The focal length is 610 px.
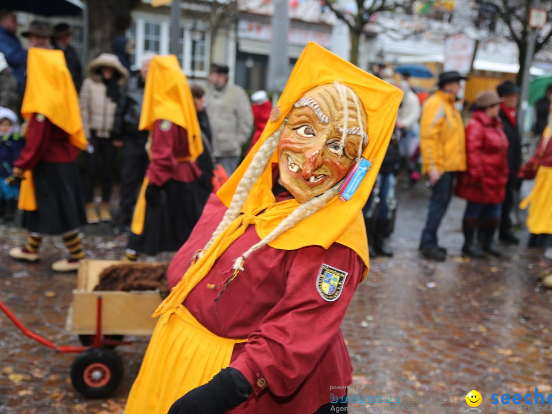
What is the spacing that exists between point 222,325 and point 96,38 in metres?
11.9

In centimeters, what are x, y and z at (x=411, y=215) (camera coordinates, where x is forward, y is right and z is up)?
(1064, 236, -16)

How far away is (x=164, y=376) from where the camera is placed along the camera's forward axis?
229 cm

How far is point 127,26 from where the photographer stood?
13256 millimetres

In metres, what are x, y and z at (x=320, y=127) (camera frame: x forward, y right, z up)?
(2.20, 0.16, 0.28)

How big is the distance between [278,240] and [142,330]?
2046 millimetres

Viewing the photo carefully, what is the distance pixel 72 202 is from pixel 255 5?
25247 mm

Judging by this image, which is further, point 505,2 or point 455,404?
point 505,2

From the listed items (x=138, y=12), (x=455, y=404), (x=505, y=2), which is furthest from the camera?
(x=138, y=12)

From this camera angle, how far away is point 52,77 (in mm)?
5826

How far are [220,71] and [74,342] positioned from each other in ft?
15.6

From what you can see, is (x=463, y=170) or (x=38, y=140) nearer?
(x=38, y=140)

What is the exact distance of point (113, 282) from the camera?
4090mm

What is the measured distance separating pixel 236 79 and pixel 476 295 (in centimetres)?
2629

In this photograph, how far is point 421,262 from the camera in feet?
25.2

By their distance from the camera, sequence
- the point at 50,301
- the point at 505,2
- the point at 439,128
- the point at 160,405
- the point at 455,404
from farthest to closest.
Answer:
1. the point at 505,2
2. the point at 439,128
3. the point at 50,301
4. the point at 455,404
5. the point at 160,405

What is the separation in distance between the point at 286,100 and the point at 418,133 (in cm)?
1149

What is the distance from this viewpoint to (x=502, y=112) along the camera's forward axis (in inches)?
332

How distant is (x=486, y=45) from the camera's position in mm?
22112

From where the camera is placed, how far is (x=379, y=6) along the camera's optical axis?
10940 millimetres

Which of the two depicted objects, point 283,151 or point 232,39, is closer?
point 283,151

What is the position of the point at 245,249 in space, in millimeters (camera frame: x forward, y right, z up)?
(2265, -111, -156)

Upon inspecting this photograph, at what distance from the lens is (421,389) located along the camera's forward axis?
170 inches
